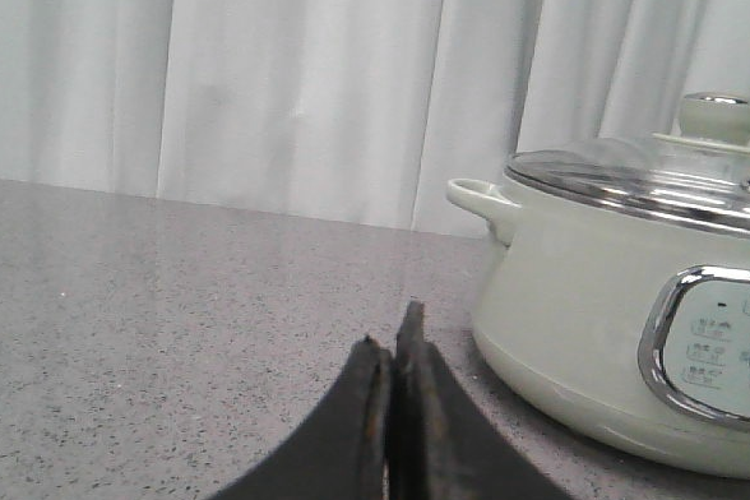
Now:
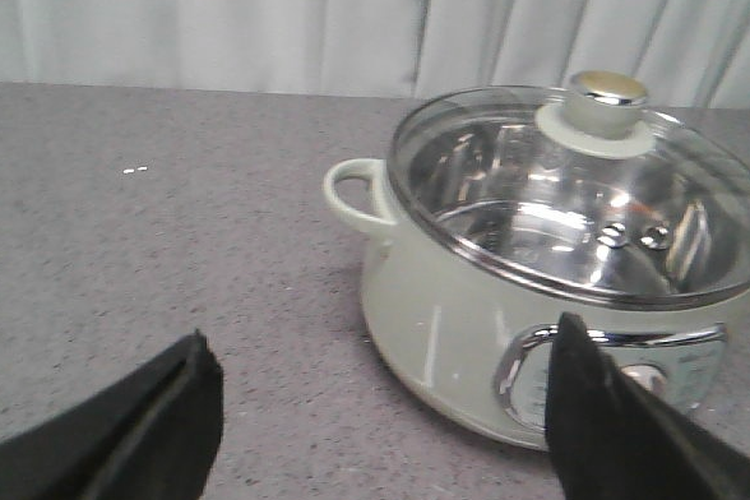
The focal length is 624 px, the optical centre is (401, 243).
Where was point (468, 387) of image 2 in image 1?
[609, 367]
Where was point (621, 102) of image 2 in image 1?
[738, 102]
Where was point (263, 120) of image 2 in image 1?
[359, 238]
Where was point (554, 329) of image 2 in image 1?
[706, 270]
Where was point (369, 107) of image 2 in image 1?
[457, 240]
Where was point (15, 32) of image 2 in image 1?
[155, 153]
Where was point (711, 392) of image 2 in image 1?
out of view
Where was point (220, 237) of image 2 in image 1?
[320, 298]
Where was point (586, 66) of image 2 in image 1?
hidden
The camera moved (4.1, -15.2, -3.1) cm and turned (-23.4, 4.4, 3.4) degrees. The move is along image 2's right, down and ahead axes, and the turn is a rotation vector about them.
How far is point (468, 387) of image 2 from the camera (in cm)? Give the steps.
Match in image 1: (609, 367)
Lens distortion: small
Without the rotation = (609, 367) rotated by (23.4, -4.4, -3.4) degrees = (557, 98)
Shift in y = 98 − 387 = -289 px
Pixels from centre = 98 − 243 = -145 px
Depth = (focal length × move down − pixels from centre × move ahead) / shift = (624 × (-15.2) − (-145) × (-3.1)) / (-289) = (-9484.8 − 449.5) / (-289) = -9934.3 / (-289) = 34.4 cm
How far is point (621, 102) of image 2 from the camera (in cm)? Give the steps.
Match in image 1: (738, 102)
Lens distortion: small
Without the rotation = (738, 102) rotated by (23.4, -4.4, -3.4) degrees = (722, -223)
Shift in y = -223 − 102 = -325 px
Pixels from centre = -223 − 243 = -466 px
Depth = (focal length × move down − pixels from centre × move ahead) / shift = (624 × (-15.2) − (-466) × (-3.1)) / (-325) = (-9484.8 − 1444.6) / (-325) = -10929.4 / (-325) = 33.6 cm
